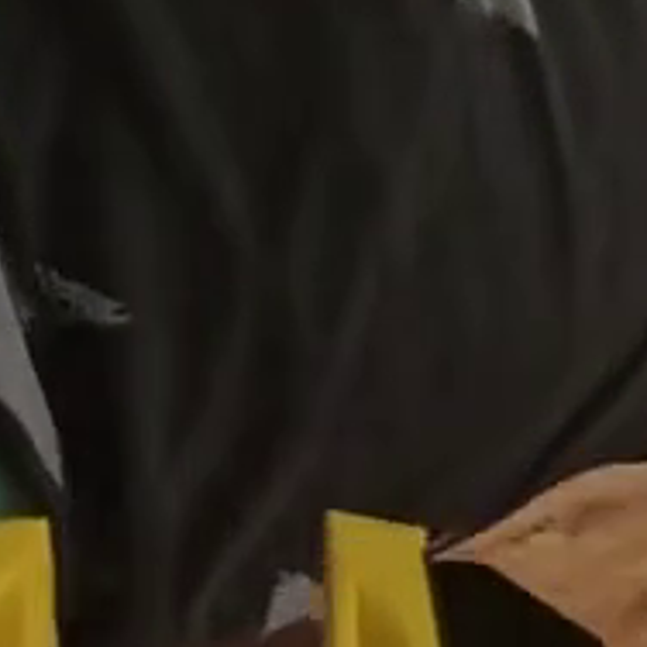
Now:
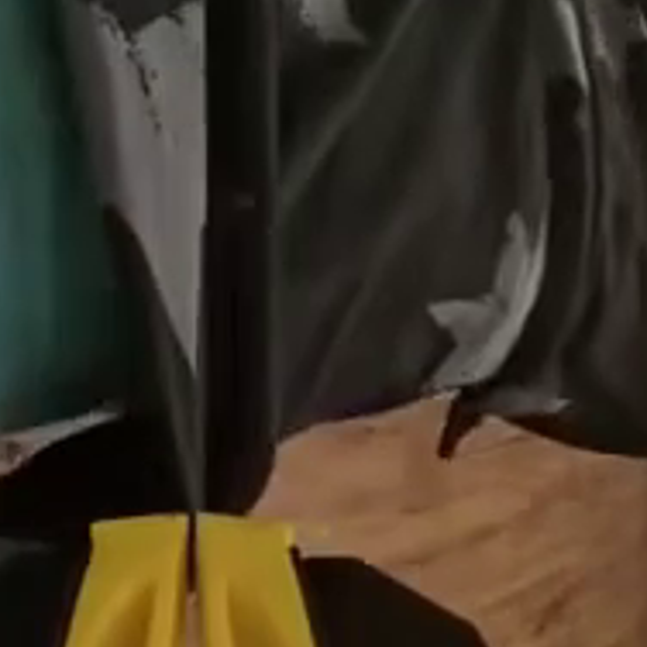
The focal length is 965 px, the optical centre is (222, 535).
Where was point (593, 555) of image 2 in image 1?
out of view
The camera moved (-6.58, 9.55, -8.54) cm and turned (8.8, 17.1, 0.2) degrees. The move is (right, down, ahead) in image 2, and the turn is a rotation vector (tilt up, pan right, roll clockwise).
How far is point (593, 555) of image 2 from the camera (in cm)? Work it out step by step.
Match in image 1: out of view, so can't triangulate
Depth by eye ≈ 202.2 cm
